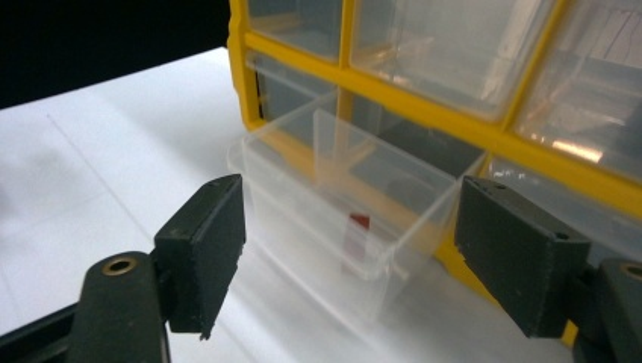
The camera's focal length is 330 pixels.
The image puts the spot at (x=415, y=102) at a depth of 214 mm.
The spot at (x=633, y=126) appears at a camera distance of 148 mm.
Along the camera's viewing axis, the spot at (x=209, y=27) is 685 mm out.
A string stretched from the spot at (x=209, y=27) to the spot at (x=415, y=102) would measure 616 mm.
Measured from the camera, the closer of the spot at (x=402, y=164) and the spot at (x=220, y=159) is the spot at (x=402, y=164).
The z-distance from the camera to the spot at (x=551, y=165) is 170 mm.
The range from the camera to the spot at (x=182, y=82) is 492 mm.
